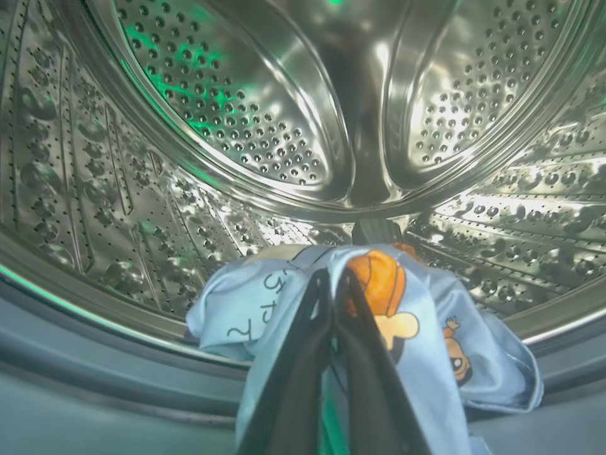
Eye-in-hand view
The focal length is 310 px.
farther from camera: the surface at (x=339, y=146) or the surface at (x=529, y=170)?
The surface at (x=339, y=146)
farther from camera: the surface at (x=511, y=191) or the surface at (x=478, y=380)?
The surface at (x=511, y=191)
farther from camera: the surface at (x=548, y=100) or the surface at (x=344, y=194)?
The surface at (x=344, y=194)
